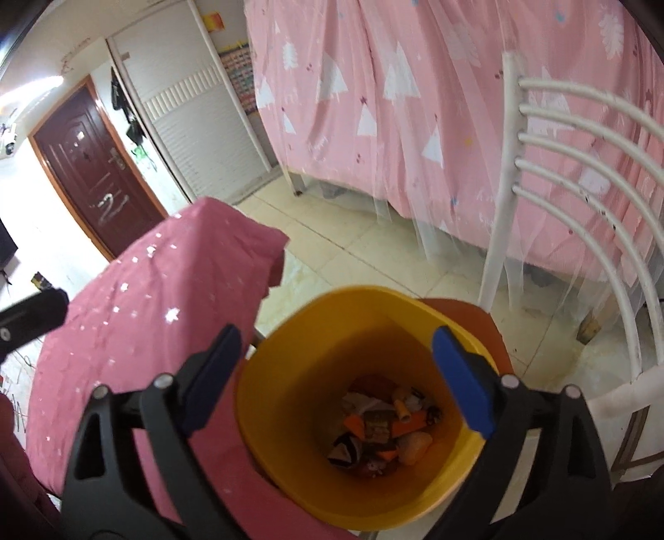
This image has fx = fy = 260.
estimated depth of the surface at x=150, y=115 ... 1306 mm
estimated depth of the yellow bin at pixel x=291, y=399 ... 291 mm
estimated depth of the trash at pixel x=382, y=428 ... 282 mm
estimated depth of the surface at x=268, y=62 ... 1089 mm
estimated depth of the surface at x=242, y=447 ... 136 mm
estimated depth of the surface at x=478, y=417 ... 63 mm
the surface at x=405, y=145 z-depth ... 818 mm
viewer distance to the surface at x=314, y=386 ... 325 mm
